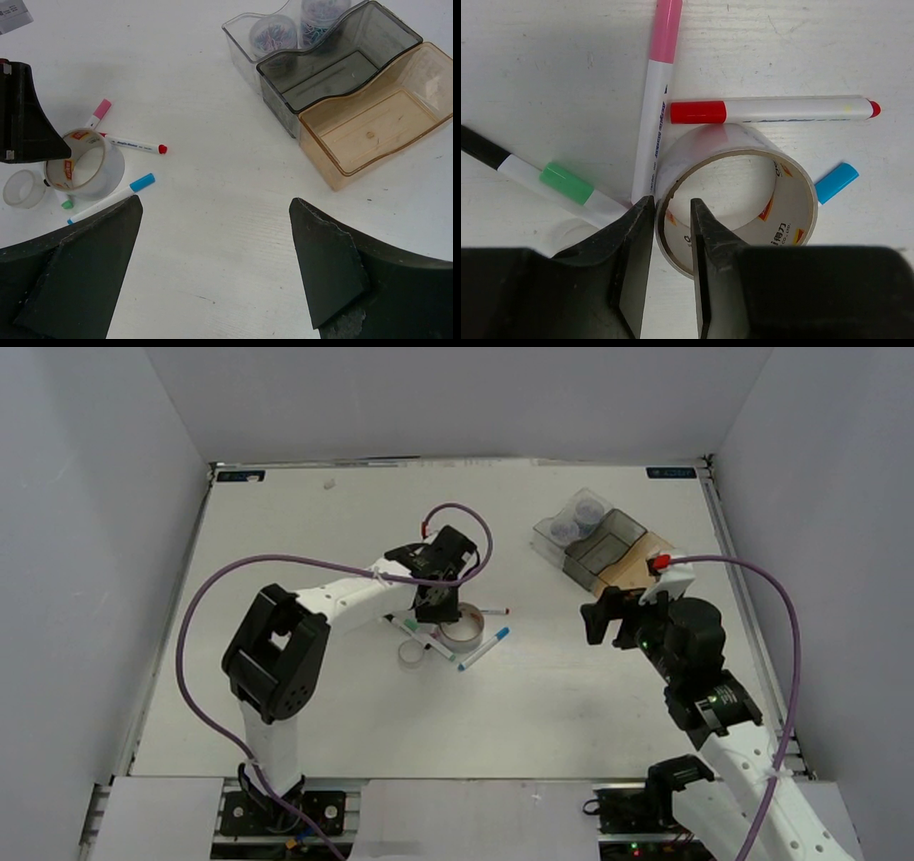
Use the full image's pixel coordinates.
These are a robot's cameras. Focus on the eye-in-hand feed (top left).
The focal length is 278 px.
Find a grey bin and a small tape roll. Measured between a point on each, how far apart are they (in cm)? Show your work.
Grey bin: at (340, 60), depth ~ 37.0 cm
Small tape roll: at (20, 189), depth ~ 39.0 cm
Difference across the image ~ 47.9 cm
Depth difference = 39.0 - 37.0 = 2.0 cm
Straight-line distance = sqrt(difference across the image**2 + depth difference**2) = sqrt(47.9**2 + 2.0**2) = 47.9 cm
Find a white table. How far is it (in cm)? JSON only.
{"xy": [212, 106], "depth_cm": 38.2}
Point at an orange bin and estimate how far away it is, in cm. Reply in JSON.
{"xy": [375, 127], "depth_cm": 32.9}
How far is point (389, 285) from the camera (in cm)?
6.1
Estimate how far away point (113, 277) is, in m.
0.12
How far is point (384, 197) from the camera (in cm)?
30.0
